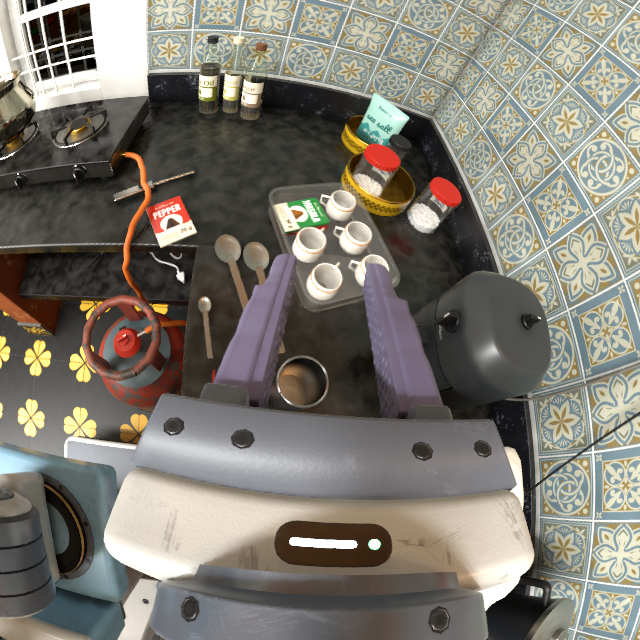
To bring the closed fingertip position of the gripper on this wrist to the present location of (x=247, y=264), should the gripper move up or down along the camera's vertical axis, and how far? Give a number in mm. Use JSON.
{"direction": "up", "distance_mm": 92}

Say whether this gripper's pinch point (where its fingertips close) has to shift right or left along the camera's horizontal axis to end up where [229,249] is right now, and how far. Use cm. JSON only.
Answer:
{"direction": "left", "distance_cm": 20.5}

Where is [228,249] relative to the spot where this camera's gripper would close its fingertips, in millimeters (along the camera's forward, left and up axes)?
(472, 207, 129)

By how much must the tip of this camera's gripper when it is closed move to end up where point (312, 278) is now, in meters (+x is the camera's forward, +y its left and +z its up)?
(0.428, 0.021, 0.055)

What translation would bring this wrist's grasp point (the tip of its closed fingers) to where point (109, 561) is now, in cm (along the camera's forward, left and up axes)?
(3.1, 23.1, -28.5)

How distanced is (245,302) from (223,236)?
168 mm

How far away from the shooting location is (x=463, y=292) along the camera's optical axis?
458 millimetres

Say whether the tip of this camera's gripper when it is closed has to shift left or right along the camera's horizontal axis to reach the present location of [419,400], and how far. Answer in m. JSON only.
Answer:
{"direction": "right", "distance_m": 0.023}

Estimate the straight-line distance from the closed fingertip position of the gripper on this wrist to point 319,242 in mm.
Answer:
523

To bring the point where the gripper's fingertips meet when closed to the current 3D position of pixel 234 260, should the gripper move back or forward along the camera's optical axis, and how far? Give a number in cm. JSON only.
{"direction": "forward", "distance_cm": 46.0}

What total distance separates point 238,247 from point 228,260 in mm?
41

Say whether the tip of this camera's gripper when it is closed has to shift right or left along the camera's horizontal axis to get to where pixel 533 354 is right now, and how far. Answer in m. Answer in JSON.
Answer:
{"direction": "right", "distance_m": 0.342}

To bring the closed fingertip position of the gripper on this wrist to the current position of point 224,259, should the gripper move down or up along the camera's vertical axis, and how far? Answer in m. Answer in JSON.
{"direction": "up", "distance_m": 0.103}

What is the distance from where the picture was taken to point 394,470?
0.174ft

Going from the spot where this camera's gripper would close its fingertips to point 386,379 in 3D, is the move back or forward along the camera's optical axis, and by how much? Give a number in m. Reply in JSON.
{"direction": "back", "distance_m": 0.071}

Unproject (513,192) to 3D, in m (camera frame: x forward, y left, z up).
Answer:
(0.628, -0.498, 0.328)

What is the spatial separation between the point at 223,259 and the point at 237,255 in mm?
32

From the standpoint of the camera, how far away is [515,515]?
4.3 centimetres

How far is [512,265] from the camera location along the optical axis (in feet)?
2.14

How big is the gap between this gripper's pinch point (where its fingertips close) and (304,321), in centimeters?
46.4
